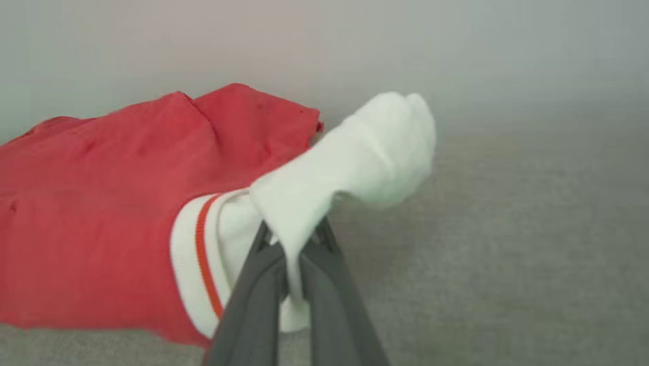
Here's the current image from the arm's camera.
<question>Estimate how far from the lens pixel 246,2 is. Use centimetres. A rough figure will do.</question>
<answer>31cm</answer>
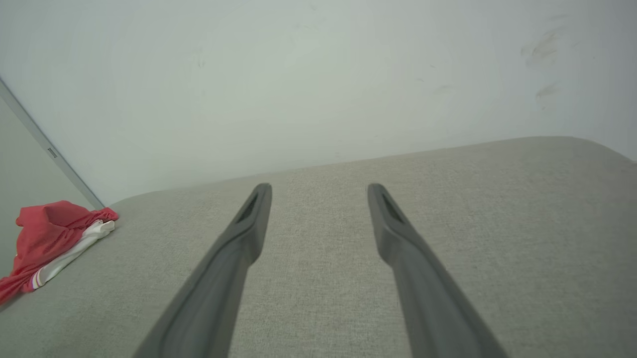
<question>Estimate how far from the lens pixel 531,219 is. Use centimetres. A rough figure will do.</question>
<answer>26cm</answer>
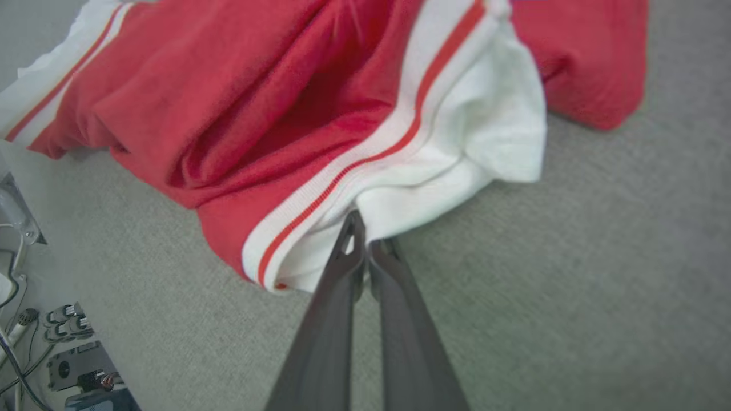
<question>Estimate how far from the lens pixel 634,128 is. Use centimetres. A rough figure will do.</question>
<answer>11cm</answer>
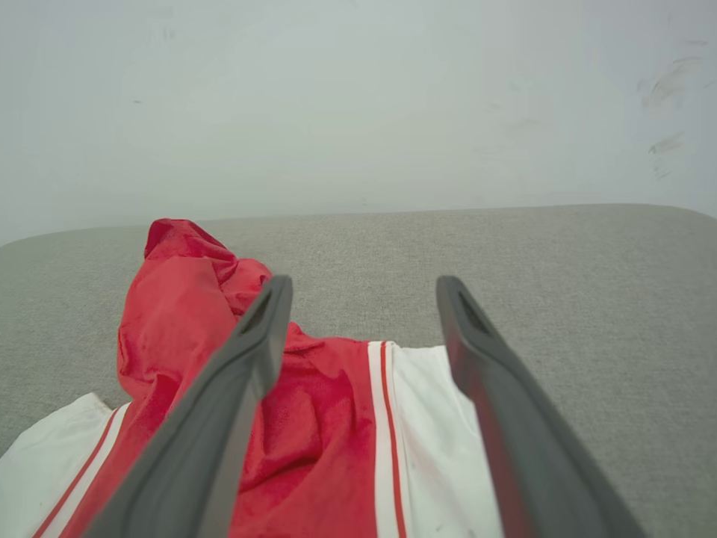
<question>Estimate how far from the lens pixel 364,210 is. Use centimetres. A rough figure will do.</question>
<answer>68cm</answer>
